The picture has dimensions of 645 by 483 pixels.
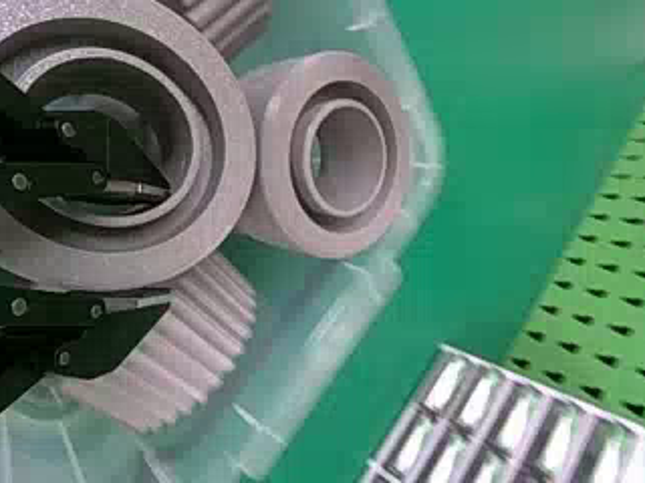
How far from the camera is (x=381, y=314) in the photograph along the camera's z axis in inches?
18.03

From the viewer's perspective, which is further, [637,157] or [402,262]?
[637,157]

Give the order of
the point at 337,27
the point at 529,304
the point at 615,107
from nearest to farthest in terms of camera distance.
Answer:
1. the point at 337,27
2. the point at 529,304
3. the point at 615,107

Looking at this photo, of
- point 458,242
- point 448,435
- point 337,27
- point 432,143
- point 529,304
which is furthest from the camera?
point 529,304

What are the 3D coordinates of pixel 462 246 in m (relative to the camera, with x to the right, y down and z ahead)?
(0.172, 0.006, 0.526)

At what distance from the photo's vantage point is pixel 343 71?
200 mm

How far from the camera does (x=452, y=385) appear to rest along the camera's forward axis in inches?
18.78

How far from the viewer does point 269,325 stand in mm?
238

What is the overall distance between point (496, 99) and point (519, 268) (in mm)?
246

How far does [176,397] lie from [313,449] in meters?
0.26

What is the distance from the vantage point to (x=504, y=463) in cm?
39.8

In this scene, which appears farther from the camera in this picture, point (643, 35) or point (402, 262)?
point (643, 35)

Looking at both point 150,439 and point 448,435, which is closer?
point 150,439

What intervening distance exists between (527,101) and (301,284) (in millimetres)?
475

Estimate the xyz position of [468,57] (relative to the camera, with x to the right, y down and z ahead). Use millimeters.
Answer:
(164, -207, 479)

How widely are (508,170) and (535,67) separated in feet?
0.47

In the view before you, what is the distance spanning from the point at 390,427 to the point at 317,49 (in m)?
0.42

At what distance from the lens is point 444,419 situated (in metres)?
0.46

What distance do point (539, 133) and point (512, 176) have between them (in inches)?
3.37

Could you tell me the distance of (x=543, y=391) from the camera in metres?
0.43

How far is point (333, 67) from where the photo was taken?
7.73 inches

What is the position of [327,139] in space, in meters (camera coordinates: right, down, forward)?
(0.003, -0.055, 0.237)

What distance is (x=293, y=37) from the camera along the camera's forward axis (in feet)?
0.77
